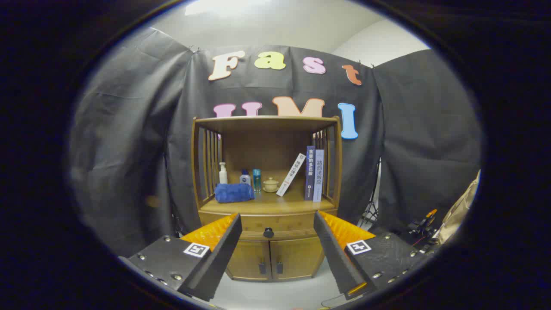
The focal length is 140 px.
Of the pair the small lidded pot at [270, 184] and the folded blue cloth at [233, 192], the one farther out is the small lidded pot.
Of the pair the wooden cabinet at [267, 202] and the white pump bottle at [223, 173], the one farther out is the white pump bottle.
Of the pair the dark round knob at [268, 233] and the point at [194, 218], the one farther out is the point at [194, 218].
Of the pair the point at [355, 166] and the point at [265, 217], the one farther out is the point at [355, 166].
